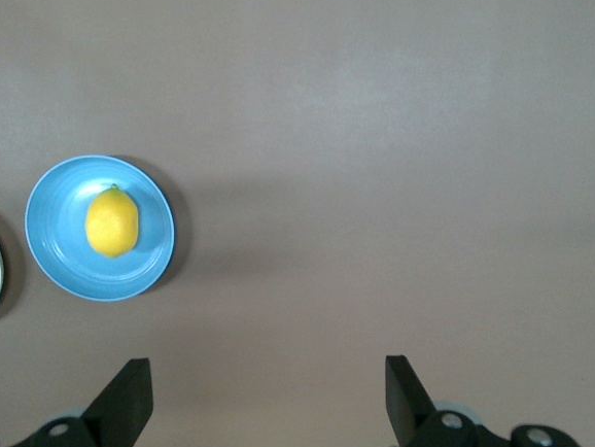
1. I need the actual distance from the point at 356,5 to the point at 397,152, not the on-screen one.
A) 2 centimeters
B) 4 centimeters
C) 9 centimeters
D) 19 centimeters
D
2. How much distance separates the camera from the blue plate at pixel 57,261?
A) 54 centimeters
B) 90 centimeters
A
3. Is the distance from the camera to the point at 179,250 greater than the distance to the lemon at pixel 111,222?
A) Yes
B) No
A
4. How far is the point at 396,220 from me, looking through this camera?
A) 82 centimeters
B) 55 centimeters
B
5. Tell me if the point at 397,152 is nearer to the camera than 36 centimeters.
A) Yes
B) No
B
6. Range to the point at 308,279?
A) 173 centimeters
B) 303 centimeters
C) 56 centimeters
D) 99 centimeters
C
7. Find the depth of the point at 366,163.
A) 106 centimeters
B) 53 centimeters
B
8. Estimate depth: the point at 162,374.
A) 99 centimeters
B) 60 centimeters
B
